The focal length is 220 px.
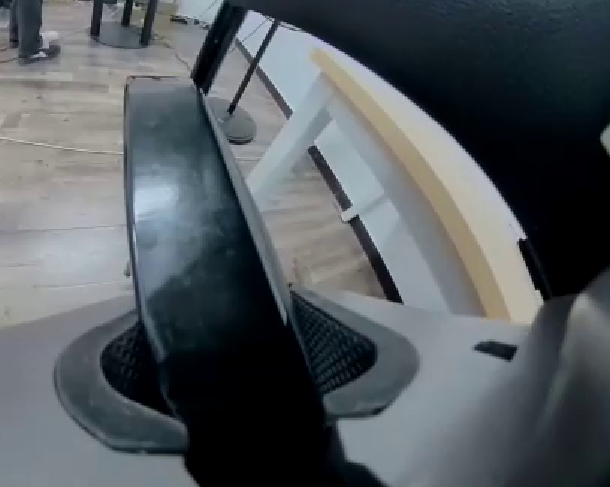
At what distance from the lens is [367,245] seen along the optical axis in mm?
1459

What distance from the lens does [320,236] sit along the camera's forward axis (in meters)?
1.283

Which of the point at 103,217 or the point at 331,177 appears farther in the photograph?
the point at 331,177

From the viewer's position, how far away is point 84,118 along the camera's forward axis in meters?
0.683

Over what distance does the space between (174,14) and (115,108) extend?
1699 millimetres

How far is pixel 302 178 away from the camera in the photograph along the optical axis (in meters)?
1.448

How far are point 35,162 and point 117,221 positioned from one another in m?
0.525

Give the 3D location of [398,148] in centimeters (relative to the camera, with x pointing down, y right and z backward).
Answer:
(-12.0, 13.1, -28.9)

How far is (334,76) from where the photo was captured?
0.312 m

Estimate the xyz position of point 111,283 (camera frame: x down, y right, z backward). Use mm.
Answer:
(174, -619, -589)

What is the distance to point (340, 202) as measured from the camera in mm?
1535

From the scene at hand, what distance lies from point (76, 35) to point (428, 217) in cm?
285.4

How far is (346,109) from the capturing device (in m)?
0.334

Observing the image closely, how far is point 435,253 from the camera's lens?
32.1 centimetres

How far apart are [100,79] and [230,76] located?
119.4 centimetres

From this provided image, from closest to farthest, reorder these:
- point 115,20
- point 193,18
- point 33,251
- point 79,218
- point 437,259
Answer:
point 437,259 < point 33,251 < point 79,218 < point 115,20 < point 193,18

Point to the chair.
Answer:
(189, 239)

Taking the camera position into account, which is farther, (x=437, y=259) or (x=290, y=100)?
(x=290, y=100)
